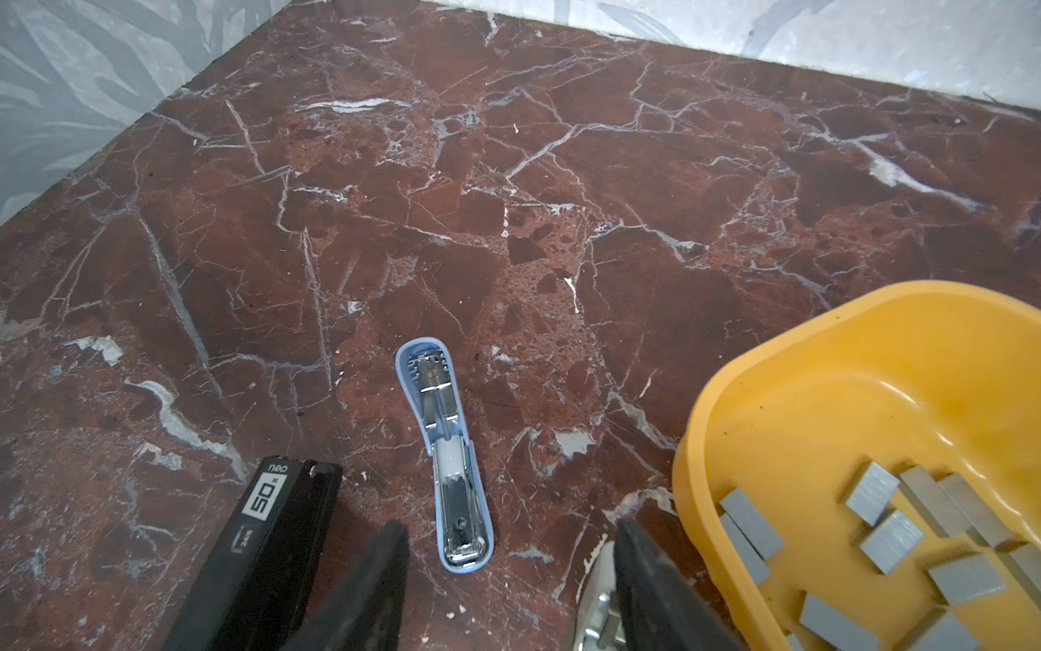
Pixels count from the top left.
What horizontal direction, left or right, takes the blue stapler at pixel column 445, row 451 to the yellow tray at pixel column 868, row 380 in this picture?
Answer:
Right.
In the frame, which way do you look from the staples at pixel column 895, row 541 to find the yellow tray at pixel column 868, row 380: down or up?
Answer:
Up.
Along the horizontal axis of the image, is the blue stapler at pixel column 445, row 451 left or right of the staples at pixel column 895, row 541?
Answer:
Left.
